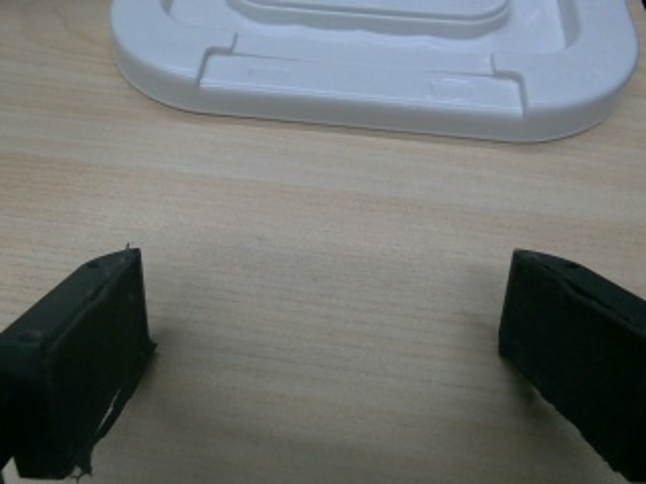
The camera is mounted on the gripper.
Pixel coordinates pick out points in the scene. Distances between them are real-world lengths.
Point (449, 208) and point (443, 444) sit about 0.06 meters from each other.
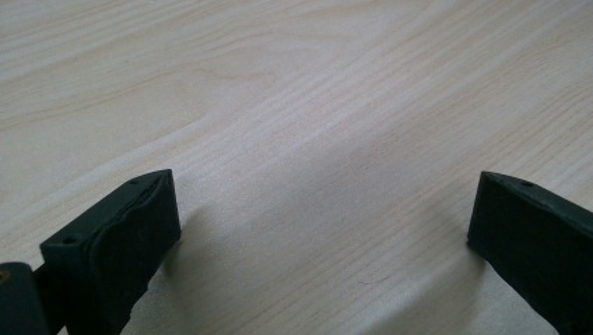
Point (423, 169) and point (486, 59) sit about 0.06 meters from each other.
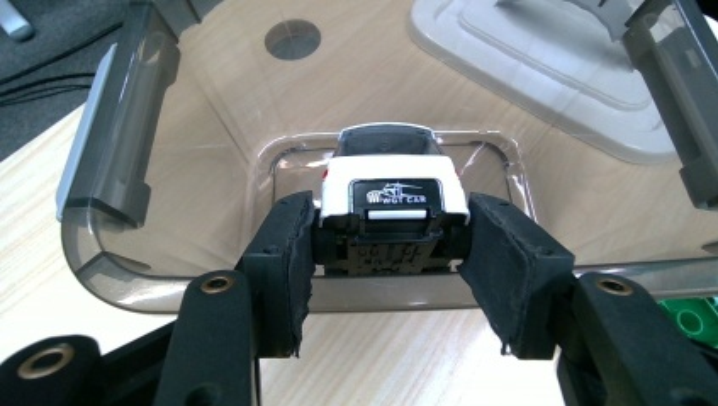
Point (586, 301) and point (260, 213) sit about 0.22 meters from each other.
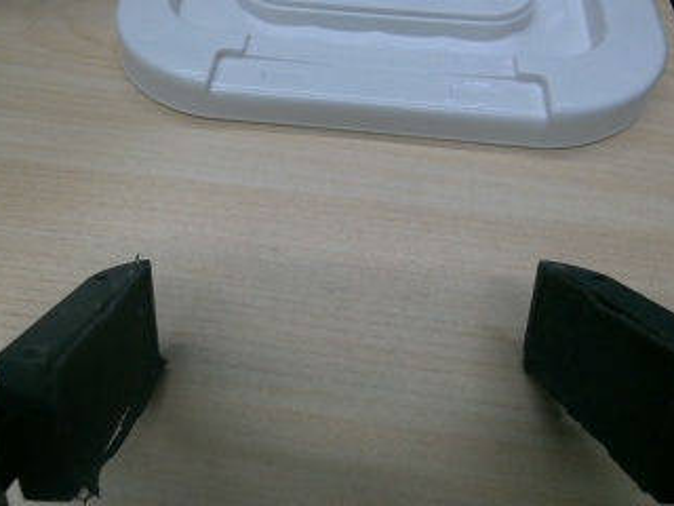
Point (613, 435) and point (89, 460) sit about 0.08 meters from each other.
